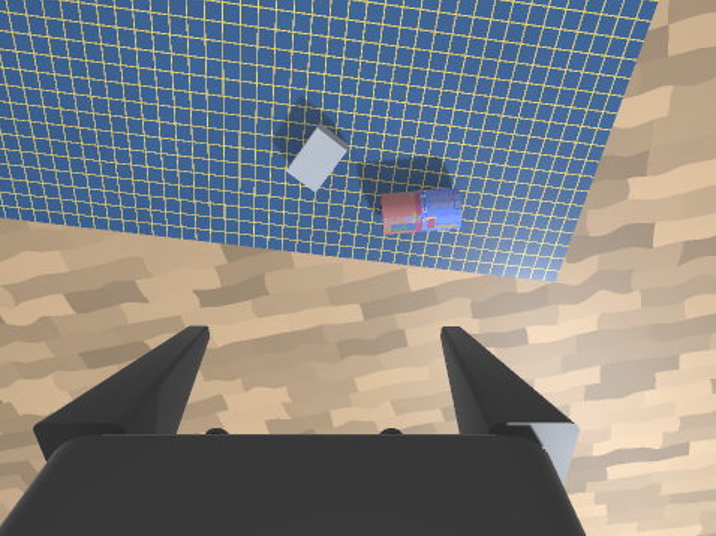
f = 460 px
Which has more distance from the camera: the spot at pixel (531, 357) or the battery at (421, 210)?

The spot at pixel (531, 357).

Looking at this photo, what's the depth of the block at (318, 157), in m? Round it.

0.34m.

From the camera, how far is the spot at pixel (444, 238), in m? Round it.

0.40m.

Give me the range from the camera to the spot at pixel (42, 151). Use m. Round it.

0.37m.

From this vantage point, how far off is the spot at pixel (309, 378), in m? Round it.

0.47m.

Estimate, in the real 3D scene, the distance from the block at (318, 157) to the battery at (421, 210). Use m. Round it.

0.09m.

What's the distance between the spot at pixel (444, 238) and the spot at pixel (42, 151), in m? Round it.

0.33m.

Next: the spot at pixel (17, 15) or the spot at pixel (557, 321), which is closer to the camera?

The spot at pixel (17, 15).

